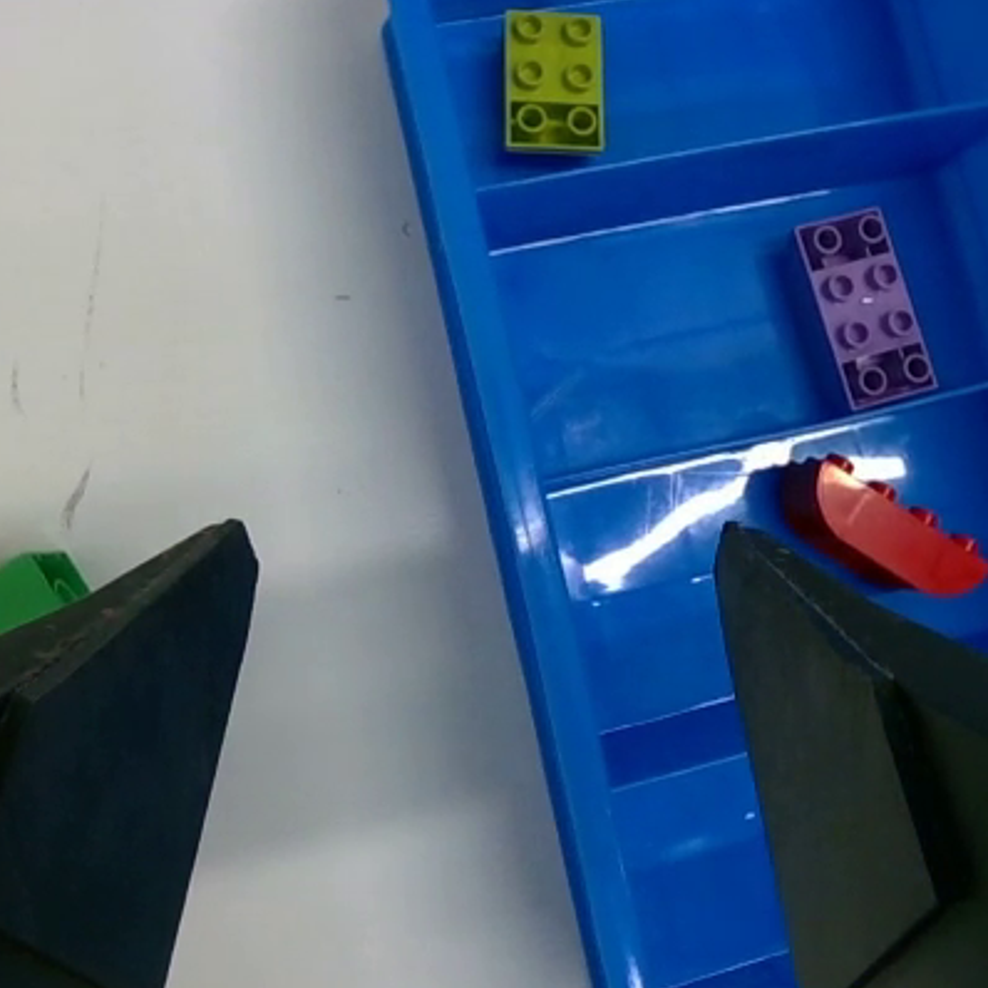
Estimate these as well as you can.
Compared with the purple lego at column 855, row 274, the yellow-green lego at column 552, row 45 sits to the left in the photo.
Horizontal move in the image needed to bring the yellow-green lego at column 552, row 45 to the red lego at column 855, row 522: right.
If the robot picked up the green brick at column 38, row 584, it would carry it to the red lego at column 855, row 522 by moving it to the right in the frame.
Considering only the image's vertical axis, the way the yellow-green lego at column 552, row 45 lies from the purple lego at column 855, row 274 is up.
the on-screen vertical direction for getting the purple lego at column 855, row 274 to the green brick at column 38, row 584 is down
